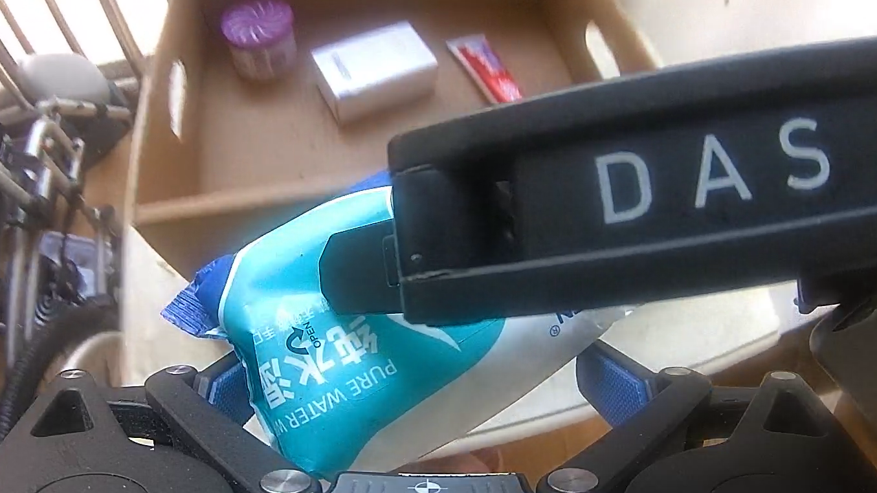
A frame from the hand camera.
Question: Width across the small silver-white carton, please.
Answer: 10.0 centimetres

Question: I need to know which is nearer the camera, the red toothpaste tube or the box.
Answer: the box

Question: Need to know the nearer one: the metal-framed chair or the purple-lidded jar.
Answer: the purple-lidded jar

